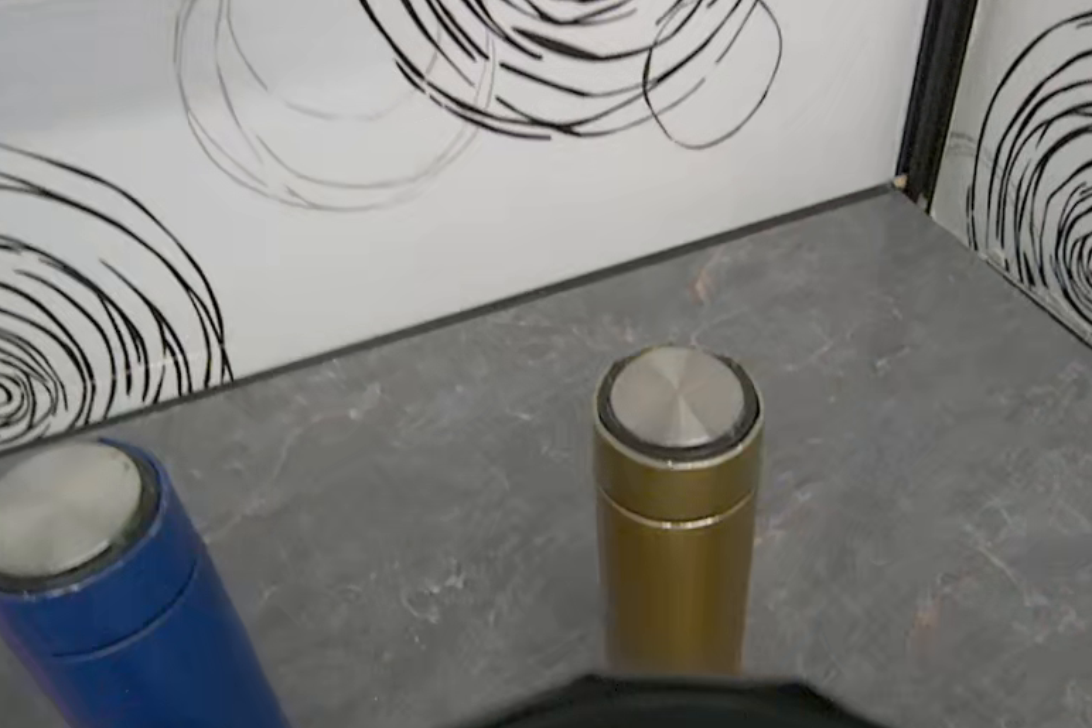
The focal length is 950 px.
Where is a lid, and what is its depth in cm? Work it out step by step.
Location: (681, 403)
Edges: (599, 402), (758, 402)
Size in the image = 758 − 599 = 159 px
Actual size ≈ 5.7 cm
Distance from the camera = focal length × actual size ÷ size in the image = 950 × 5.7 ÷ 159 = 34.1 cm
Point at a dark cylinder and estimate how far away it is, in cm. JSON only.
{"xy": [78, 550], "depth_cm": 29.1}
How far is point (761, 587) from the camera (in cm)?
56.1
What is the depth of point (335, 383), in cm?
67.7
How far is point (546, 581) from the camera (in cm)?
56.1
